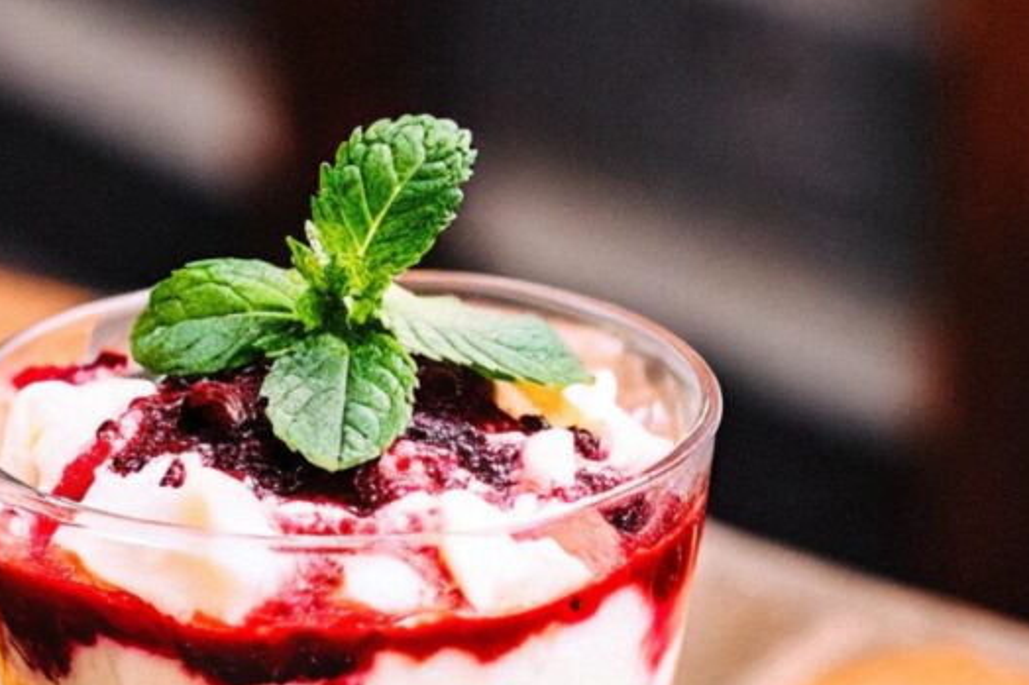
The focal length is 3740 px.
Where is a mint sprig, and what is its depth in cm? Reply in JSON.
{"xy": [350, 301], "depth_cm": 41.2}
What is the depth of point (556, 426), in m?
0.415
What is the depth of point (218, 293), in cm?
41.5
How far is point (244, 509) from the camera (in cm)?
39.1
